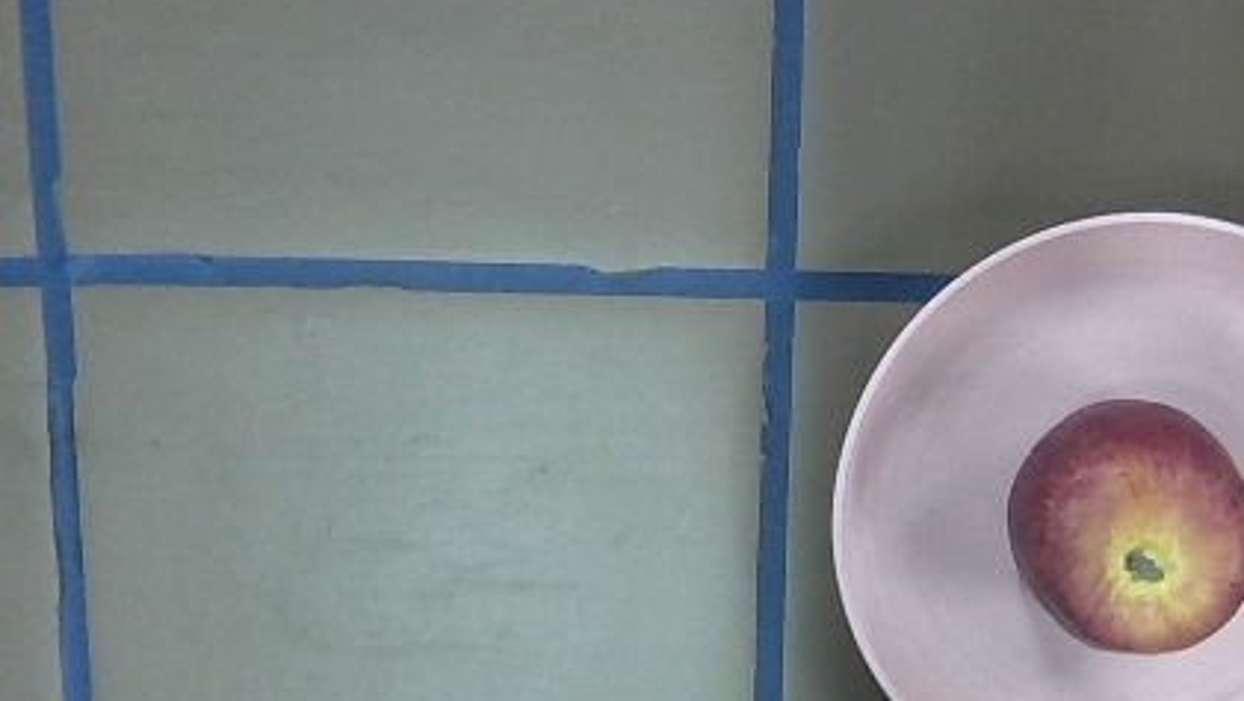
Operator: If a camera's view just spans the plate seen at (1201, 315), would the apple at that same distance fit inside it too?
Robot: yes
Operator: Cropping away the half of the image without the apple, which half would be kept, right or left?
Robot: right
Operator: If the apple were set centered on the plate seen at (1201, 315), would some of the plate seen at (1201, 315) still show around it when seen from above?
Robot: yes
